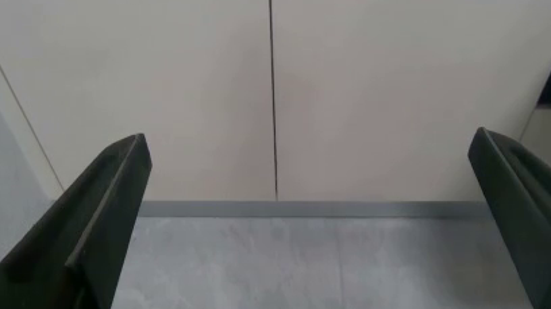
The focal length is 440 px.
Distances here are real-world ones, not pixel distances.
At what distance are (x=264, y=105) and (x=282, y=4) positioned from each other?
170 mm

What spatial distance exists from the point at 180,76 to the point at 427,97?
38.1 centimetres

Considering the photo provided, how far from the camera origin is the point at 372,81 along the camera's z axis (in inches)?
26.13

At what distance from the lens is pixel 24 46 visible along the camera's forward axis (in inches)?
24.65

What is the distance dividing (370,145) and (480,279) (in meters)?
0.382

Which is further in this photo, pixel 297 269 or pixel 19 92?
pixel 297 269

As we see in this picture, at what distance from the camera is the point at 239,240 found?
3.094 feet

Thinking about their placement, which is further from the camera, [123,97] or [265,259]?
[265,259]

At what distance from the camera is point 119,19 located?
59.8cm

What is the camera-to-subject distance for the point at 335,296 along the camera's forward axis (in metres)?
0.851

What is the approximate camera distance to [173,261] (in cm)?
91.2

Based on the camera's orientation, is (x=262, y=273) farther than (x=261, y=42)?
Yes

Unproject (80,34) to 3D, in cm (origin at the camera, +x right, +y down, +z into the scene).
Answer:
(-27.3, -16.8, 61.5)

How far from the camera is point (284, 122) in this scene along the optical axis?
2.373 feet

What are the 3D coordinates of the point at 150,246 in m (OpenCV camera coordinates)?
(-0.268, 0.196, 0.936)

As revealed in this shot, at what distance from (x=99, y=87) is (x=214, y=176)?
253 mm

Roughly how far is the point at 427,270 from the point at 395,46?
1.605ft

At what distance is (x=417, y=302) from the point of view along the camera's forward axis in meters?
0.835

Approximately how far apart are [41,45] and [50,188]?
1.040ft

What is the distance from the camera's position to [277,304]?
2.763 feet

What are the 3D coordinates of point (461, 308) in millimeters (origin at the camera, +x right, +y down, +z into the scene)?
(354, 294, 825)
